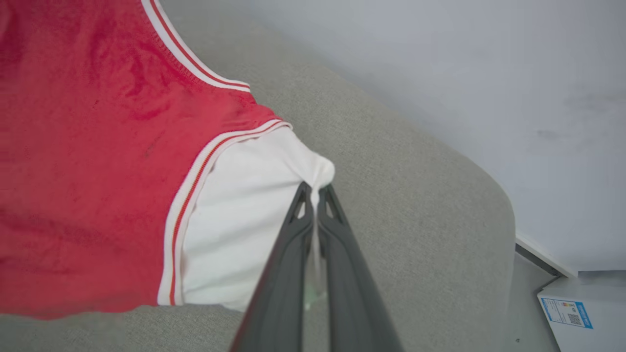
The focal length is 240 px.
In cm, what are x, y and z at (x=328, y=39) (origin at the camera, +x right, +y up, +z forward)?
(3.5, 28.3, 49.5)

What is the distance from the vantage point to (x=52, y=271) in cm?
17.8

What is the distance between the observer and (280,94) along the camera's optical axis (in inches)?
12.91

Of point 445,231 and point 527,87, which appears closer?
point 445,231

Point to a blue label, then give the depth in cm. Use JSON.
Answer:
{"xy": [572, 312], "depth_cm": 61.4}

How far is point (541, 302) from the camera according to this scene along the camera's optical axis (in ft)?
2.287

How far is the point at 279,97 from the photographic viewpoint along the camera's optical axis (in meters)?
0.325

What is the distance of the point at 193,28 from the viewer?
13.30 inches

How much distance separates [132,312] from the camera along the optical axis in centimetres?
20.7

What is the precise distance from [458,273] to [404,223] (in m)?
0.097

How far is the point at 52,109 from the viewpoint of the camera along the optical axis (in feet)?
0.729

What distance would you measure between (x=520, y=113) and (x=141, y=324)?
0.630 meters

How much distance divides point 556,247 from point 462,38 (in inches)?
26.69

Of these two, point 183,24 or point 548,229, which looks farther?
point 548,229

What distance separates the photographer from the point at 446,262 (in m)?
0.301

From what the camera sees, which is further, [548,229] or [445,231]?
[548,229]

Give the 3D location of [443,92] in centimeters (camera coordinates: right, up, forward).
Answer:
(26.1, 16.2, 46.8)

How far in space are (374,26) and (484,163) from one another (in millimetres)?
395
